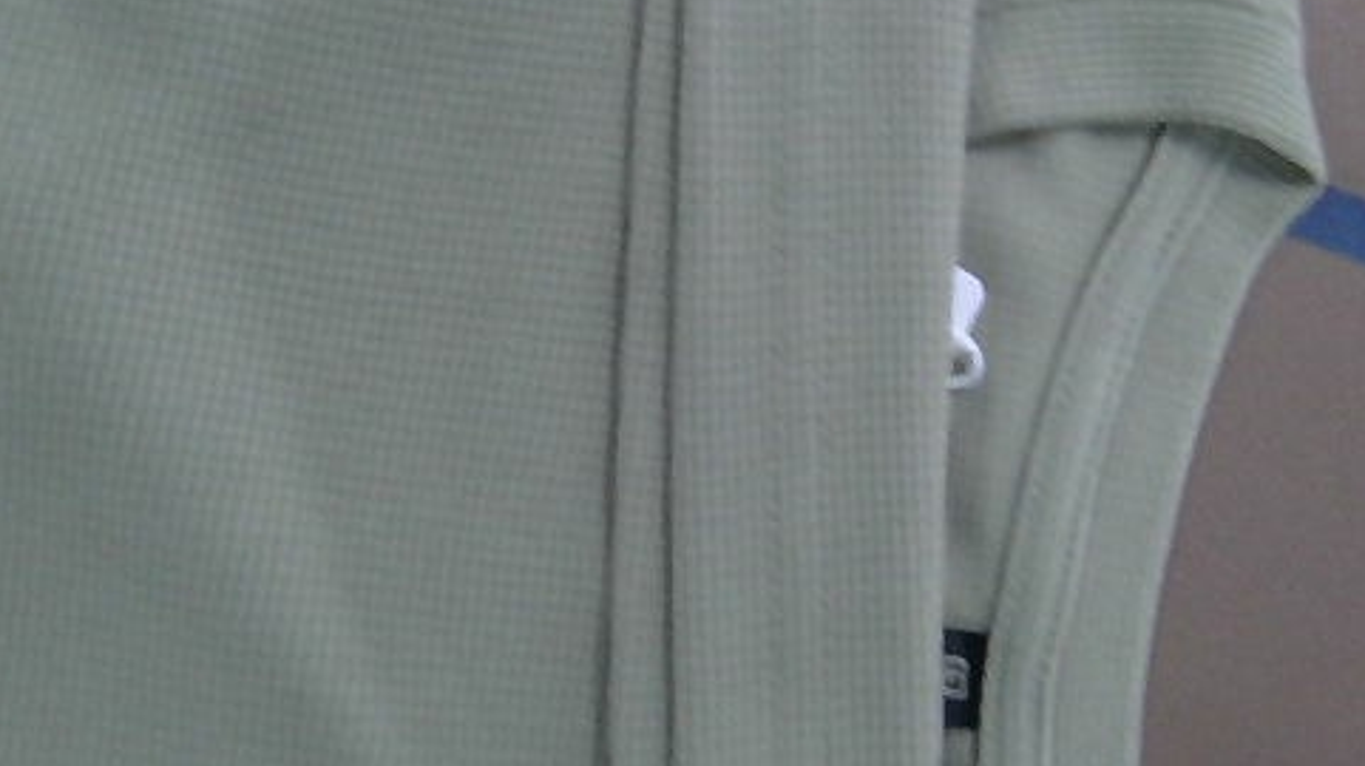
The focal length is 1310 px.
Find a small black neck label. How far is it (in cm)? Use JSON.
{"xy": [966, 651], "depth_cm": 19.9}
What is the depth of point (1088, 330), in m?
0.201
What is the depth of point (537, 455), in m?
0.185
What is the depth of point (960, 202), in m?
0.193
